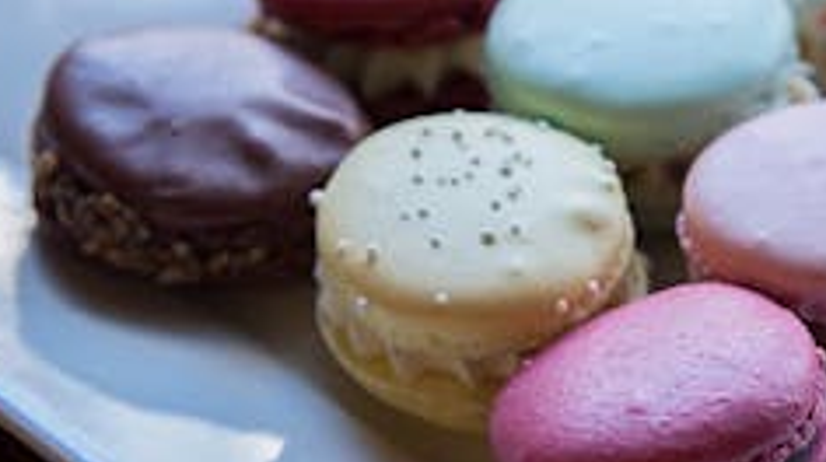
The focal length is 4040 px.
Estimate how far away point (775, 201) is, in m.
0.542
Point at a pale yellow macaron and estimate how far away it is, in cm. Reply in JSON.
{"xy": [467, 257], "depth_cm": 53.9}
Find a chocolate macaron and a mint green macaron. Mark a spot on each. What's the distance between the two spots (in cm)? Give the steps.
Chocolate macaron: at (187, 152), depth ≈ 56.4 cm
Mint green macaron: at (645, 57), depth ≈ 57.4 cm
Gap in the image plane ≈ 6.6 cm
Depth gap = 57.4 - 56.4 = 1.0 cm
Distance = √(gap in the image plane² + depth gap²) = √(6.6² + 1.0²) = 6.7 cm
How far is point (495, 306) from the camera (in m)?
0.534
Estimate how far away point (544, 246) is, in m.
0.540
